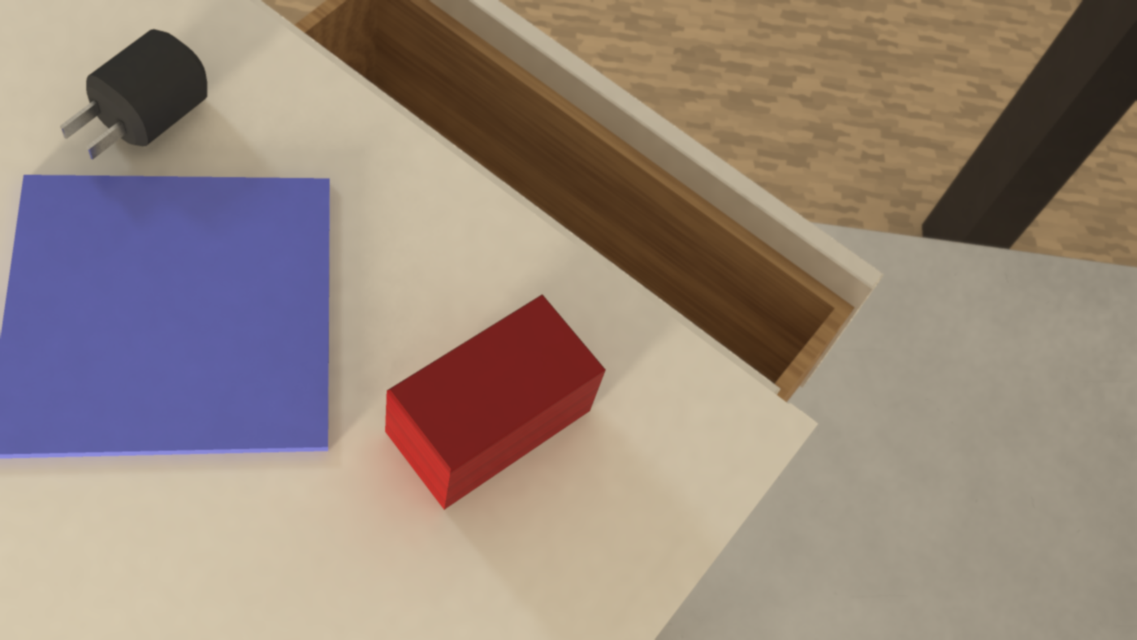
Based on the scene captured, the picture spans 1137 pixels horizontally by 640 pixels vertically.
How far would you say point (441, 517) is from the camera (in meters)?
0.405

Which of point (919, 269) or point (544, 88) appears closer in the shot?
point (544, 88)

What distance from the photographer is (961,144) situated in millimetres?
2205

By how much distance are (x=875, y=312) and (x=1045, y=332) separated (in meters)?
0.162

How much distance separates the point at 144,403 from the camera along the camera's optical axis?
405mm

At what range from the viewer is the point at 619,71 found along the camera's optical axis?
2.173 m

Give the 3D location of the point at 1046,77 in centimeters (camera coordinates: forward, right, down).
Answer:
(170.9, 64.7, -32.8)

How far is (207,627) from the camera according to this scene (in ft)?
1.241

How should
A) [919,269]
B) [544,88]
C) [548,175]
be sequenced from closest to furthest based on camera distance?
[544,88]
[548,175]
[919,269]

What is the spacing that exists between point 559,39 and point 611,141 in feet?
5.034

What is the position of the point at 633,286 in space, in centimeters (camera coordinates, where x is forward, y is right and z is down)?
(47.3, 2.4, -1.3)

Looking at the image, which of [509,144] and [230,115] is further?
[509,144]

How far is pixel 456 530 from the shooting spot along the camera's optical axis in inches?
15.88

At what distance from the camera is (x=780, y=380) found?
0.647 m

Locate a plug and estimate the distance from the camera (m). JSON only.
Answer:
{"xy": [141, 92], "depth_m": 0.434}

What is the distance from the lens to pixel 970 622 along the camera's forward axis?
1012mm

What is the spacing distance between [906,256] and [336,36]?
63.3 cm

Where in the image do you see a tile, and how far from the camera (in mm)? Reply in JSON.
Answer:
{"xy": [166, 317], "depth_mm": 421}

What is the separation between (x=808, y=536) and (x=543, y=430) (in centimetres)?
66.6
